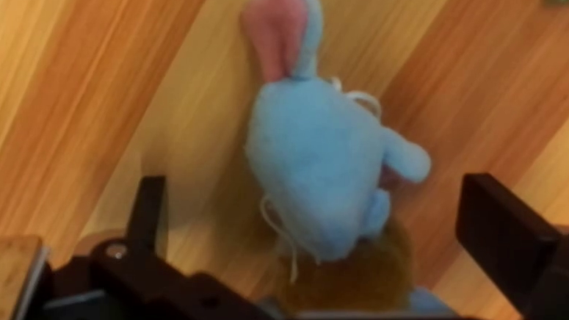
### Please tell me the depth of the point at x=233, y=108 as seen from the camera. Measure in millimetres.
150

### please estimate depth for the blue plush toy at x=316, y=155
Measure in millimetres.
125

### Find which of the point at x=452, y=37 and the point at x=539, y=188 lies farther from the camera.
point at x=539, y=188

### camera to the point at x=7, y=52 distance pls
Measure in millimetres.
129

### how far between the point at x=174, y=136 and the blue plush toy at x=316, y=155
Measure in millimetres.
46

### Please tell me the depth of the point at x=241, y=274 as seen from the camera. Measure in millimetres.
178

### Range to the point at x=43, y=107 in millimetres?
137

